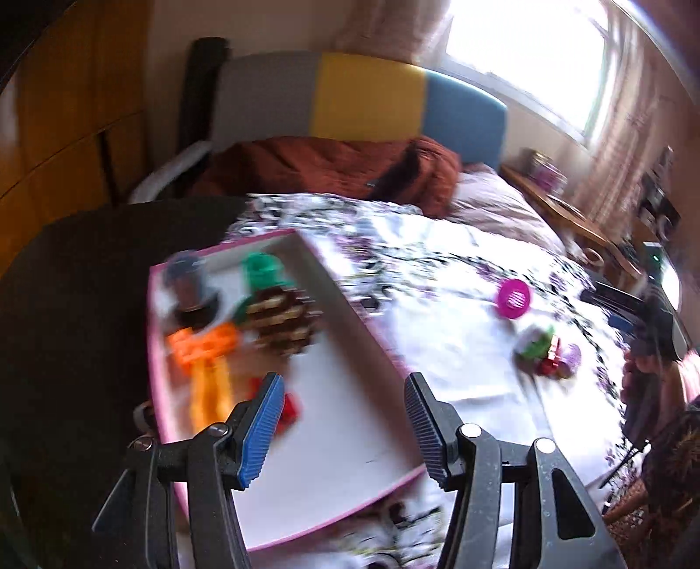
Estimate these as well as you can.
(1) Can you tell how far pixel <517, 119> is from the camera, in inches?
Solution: Somewhere near 36.0in.
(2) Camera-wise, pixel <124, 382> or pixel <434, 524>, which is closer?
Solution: Closer: pixel <434, 524>
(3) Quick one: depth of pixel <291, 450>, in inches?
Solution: Close to 7.2in.
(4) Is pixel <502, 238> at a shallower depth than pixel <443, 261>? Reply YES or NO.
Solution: NO
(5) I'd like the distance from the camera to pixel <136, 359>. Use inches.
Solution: The camera is 8.2in from pixel <136, 359>.
